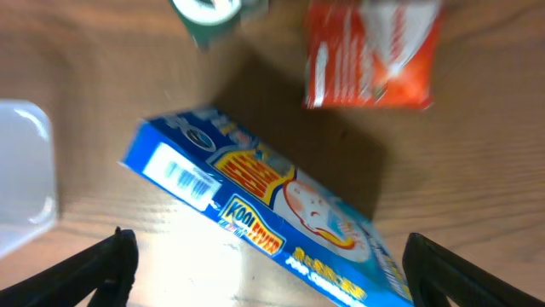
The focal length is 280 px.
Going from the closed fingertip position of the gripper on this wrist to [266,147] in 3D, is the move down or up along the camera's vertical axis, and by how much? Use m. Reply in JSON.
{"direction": "up", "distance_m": 0.039}

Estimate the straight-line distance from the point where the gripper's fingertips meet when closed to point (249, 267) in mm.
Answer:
170

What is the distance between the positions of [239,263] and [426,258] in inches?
7.63

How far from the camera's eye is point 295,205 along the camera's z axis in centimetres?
15.9

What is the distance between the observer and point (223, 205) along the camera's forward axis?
13.0 cm

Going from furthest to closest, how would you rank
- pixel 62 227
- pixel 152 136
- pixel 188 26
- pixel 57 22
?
1. pixel 62 227
2. pixel 57 22
3. pixel 188 26
4. pixel 152 136

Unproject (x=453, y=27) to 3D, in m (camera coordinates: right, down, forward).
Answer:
(0.140, -0.095, 0.209)

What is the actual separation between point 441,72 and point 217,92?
0.178 meters

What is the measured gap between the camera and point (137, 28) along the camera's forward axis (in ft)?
0.720

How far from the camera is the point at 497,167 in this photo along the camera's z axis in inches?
8.83

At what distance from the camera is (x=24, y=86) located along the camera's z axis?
0.231 m

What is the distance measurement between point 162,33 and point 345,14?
0.141 meters

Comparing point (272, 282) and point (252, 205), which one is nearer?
point (252, 205)

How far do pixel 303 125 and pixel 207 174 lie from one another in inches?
4.57

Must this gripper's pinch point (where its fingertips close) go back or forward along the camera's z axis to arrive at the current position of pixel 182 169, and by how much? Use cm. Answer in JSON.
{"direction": "forward", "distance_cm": 3.5}

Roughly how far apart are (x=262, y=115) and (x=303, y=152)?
45 millimetres

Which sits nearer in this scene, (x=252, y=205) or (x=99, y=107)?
(x=252, y=205)

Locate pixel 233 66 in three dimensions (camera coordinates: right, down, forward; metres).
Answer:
(-0.029, -0.069, 0.221)

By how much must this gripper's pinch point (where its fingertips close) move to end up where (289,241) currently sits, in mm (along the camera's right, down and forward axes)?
(10, 8, 37)

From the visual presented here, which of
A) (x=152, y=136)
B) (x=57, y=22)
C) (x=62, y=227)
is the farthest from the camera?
(x=62, y=227)

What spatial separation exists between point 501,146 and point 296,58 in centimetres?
18.0

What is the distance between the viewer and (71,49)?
22.4cm

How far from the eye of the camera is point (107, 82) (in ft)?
0.746

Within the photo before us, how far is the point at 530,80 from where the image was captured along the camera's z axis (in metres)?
0.213

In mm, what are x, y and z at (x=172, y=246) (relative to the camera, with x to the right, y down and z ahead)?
(-88, 86, 249)

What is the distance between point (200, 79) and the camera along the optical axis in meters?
0.224

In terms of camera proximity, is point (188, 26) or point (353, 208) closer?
point (188, 26)
